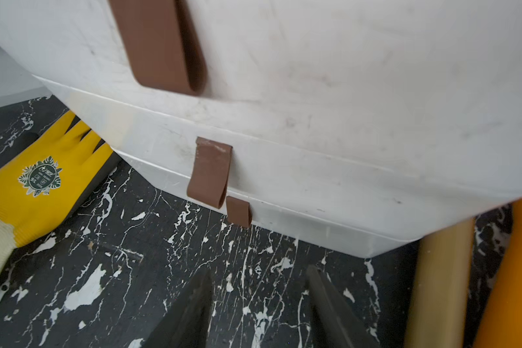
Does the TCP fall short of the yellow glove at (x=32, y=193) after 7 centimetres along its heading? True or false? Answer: true
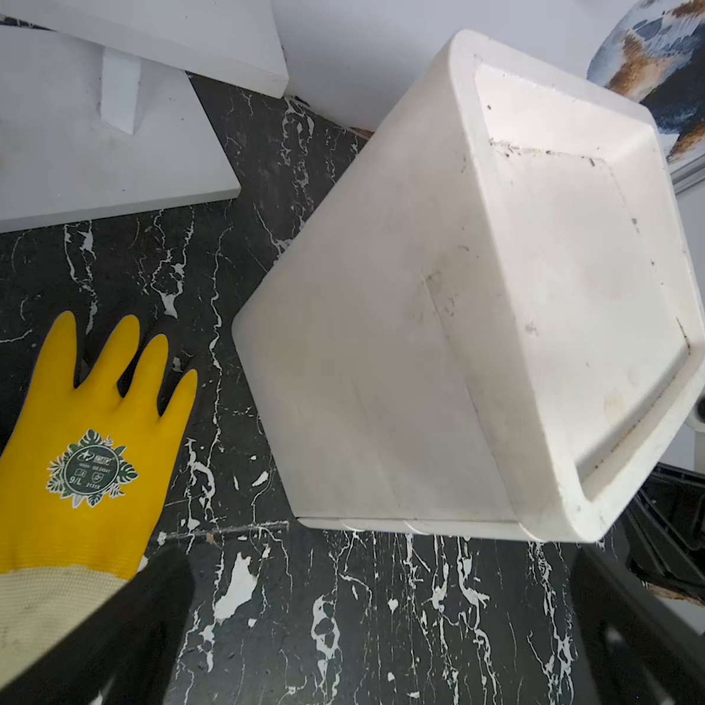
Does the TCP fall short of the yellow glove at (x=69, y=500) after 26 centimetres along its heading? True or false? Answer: false
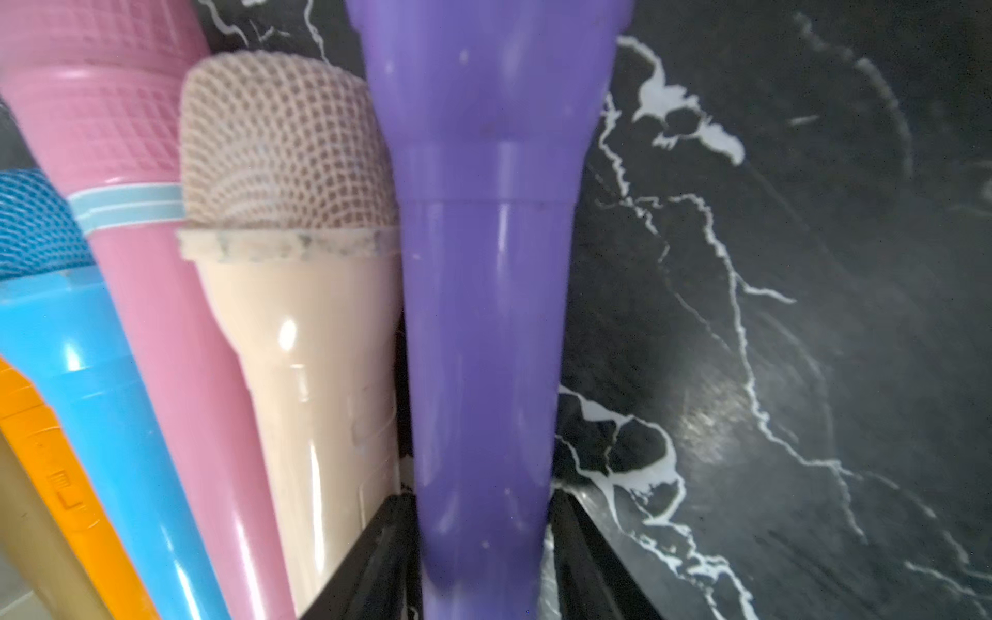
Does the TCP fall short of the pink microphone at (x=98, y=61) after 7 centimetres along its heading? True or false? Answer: false
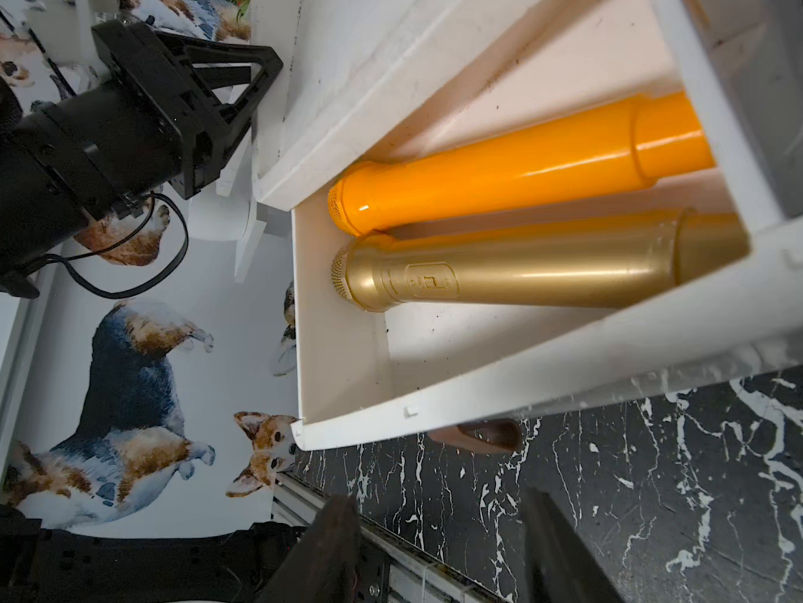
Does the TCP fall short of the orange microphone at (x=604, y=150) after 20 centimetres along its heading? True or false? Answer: false
